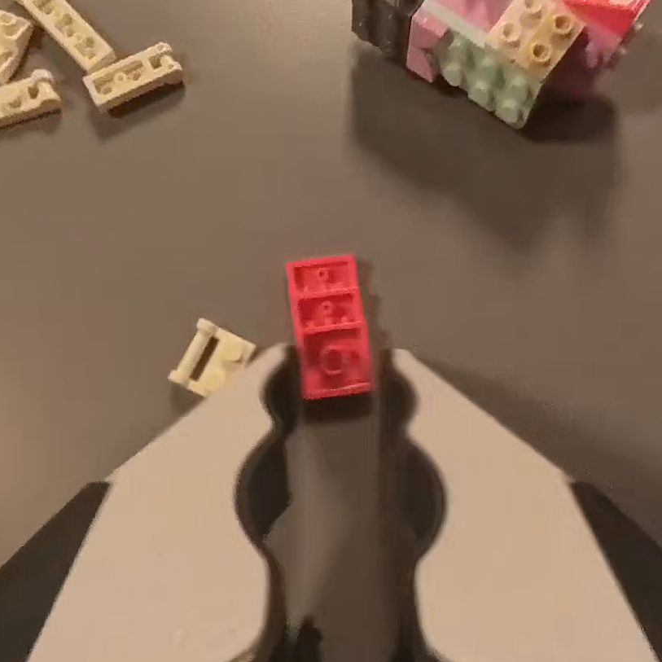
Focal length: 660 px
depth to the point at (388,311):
16 centimetres
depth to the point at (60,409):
15 centimetres
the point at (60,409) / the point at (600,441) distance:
13 centimetres
